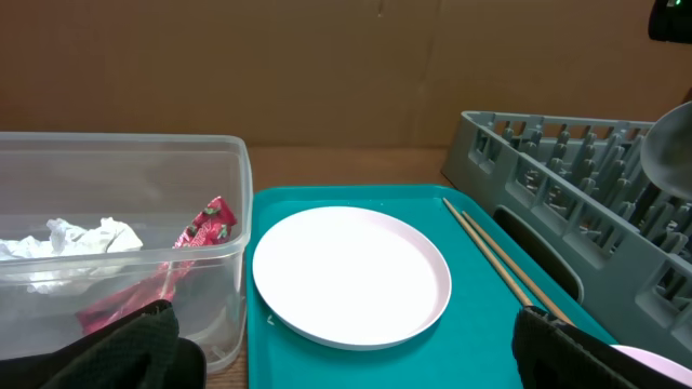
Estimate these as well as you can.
<question>The red wrapper is how far from the camera?</question>
<answer>Approx. 292 mm</answer>
<question>Judging by the image, how wide do you think the round white plate @ [351, 270] is?</question>
<answer>Approx. 180 mm</answer>
<question>Which one is deeper in the image, the grey dish rack or the white tissue?</question>
<answer>The grey dish rack</answer>
